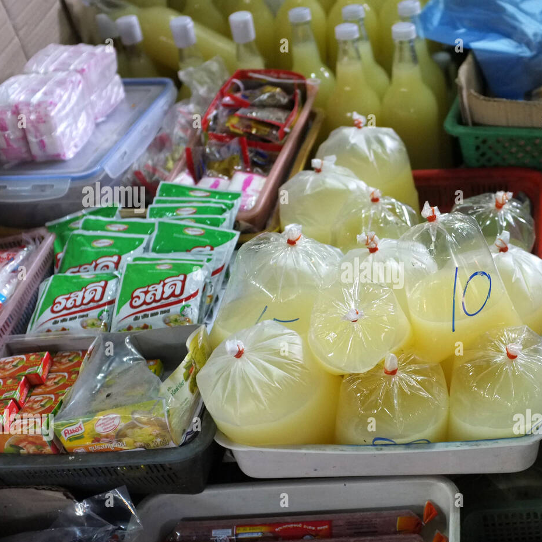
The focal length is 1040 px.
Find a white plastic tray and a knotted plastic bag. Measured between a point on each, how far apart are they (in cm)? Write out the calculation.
White plastic tray: at (385, 458), depth ≈ 101.7 cm
Knotted plastic bag: at (454, 287), depth ≈ 100.9 cm
Gap in the image plane ≈ 18.0 cm
Depth gap = 101.7 - 100.9 = 0.8 cm
Straight-line distance = sqrt(gap in the image plane^2 + depth gap^2) = sqrt(18.0^2 + 0.8^2) = 18.0 cm
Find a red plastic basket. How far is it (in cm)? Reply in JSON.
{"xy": [491, 182], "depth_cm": 137.3}
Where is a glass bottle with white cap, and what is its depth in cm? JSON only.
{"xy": [411, 103], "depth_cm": 143.1}
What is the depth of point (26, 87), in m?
1.294
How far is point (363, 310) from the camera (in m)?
0.998
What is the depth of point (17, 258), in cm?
120.7
